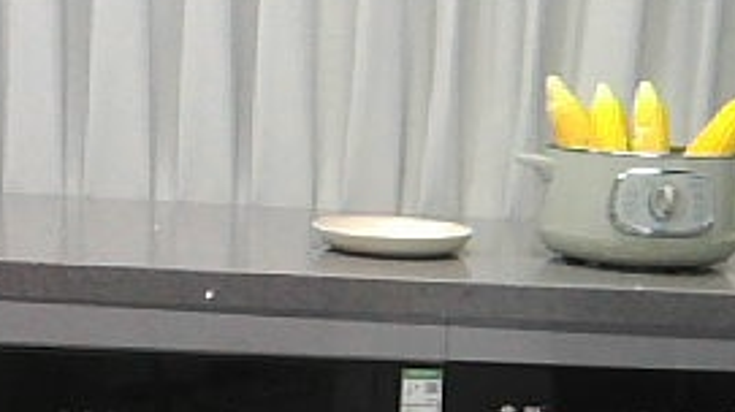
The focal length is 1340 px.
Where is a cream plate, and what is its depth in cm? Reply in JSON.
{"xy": [367, 234], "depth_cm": 165.7}
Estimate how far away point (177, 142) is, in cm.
200.5
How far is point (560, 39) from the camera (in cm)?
199.5
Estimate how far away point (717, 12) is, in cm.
196.3
